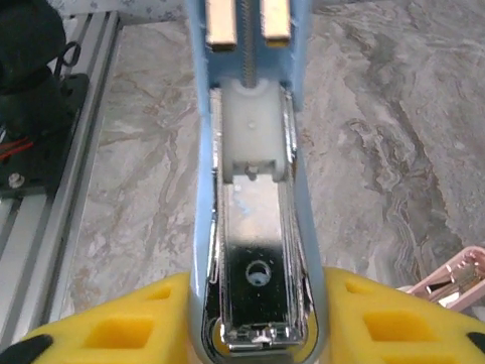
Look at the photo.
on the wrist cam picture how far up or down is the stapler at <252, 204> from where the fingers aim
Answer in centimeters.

Target offset 2.5 centimetres up.

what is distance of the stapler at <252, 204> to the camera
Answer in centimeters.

Around 8.3 centimetres.

